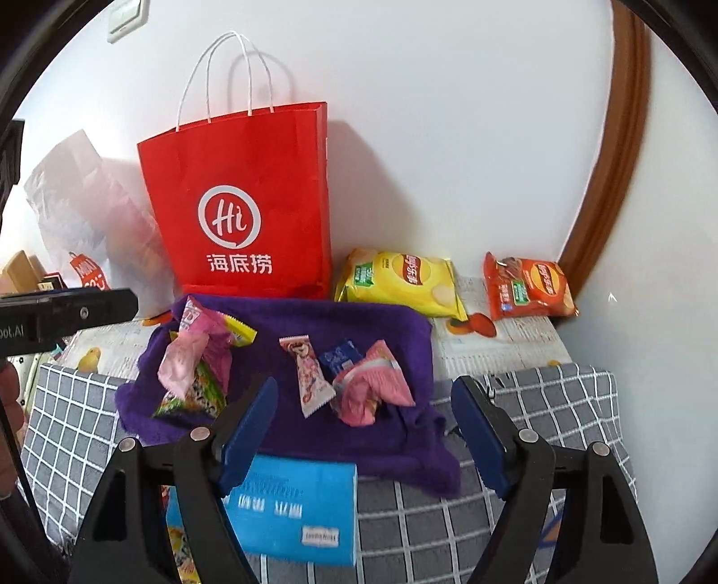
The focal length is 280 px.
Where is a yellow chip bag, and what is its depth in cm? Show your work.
Location: (399, 280)
Endpoints: (343, 271), (457, 291)
Apparent span = √((457 - 343)² + (291 - 271)²) = 116 px
Physical span ≈ 17.0 cm
Depth = focal length × physical span / apparent span = 280 × 17.0 / 116 = 41.0 cm
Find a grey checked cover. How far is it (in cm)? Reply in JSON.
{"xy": [538, 404], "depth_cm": 28.4}
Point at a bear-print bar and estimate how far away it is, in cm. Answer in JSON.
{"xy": [310, 373], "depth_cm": 28.4}
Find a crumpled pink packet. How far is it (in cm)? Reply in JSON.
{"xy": [372, 386], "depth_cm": 24.9}
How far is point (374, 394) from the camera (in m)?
0.253
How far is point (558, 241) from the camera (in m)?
0.434
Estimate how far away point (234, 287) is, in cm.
35.3
